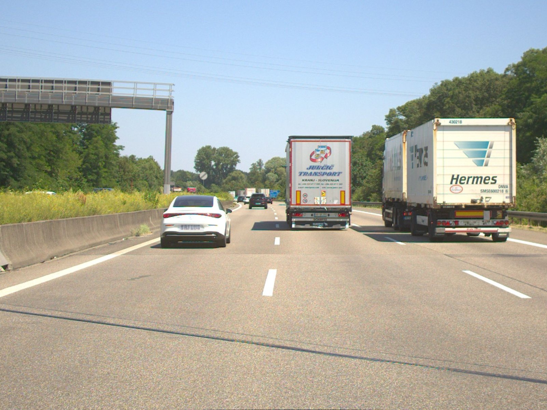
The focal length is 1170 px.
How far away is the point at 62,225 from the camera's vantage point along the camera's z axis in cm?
2855

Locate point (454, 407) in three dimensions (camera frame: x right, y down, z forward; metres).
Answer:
(1.26, 1.41, 8.18)

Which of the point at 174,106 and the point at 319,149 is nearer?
the point at 319,149

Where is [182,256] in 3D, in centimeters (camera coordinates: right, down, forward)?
(-208, 116, 2668)

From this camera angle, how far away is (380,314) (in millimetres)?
14328

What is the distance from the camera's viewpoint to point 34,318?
45.6 feet

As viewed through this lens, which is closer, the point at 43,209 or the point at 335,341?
the point at 335,341

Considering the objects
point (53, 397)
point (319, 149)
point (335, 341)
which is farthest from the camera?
point (319, 149)

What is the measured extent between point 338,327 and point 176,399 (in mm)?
4886

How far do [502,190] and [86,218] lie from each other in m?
12.3

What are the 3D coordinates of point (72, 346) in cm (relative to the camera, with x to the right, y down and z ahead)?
(-194, 136, 1133)

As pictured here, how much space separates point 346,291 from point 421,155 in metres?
24.8

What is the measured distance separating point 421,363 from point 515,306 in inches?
220

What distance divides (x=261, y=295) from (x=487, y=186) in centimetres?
1915

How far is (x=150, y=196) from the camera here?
51.2m

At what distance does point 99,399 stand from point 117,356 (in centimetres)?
220

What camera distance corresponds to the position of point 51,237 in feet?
88.9

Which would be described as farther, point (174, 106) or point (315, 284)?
point (174, 106)

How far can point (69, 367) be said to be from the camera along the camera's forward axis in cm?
1004

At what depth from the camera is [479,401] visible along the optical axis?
8.37m

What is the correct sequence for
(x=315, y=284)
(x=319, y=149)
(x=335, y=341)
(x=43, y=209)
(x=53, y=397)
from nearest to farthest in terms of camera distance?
(x=53, y=397), (x=335, y=341), (x=315, y=284), (x=43, y=209), (x=319, y=149)

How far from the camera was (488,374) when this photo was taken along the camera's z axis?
9748mm

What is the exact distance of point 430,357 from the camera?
1079cm
